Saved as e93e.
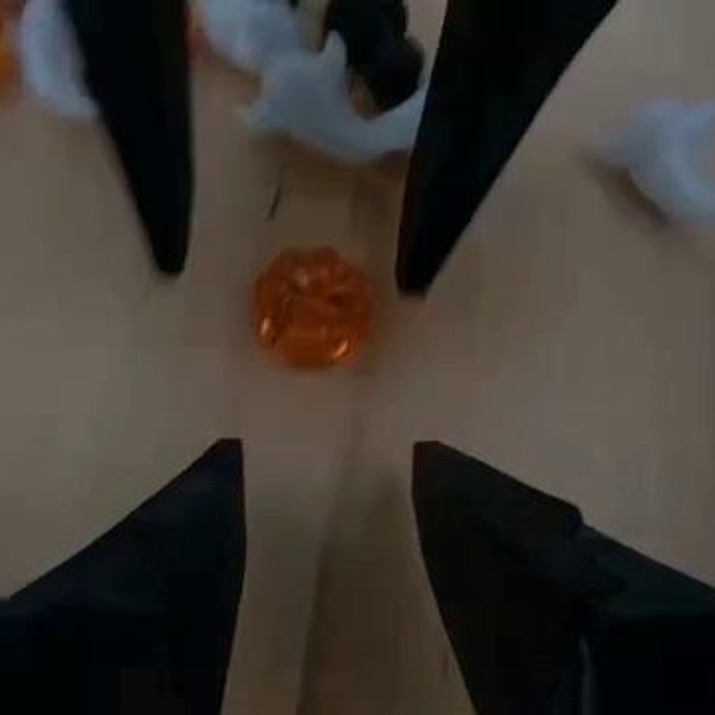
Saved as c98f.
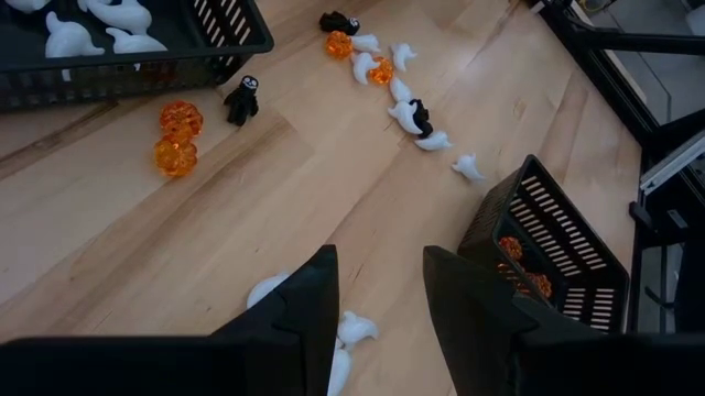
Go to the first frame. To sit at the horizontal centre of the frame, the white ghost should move left.
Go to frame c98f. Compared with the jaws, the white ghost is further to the right in the image.
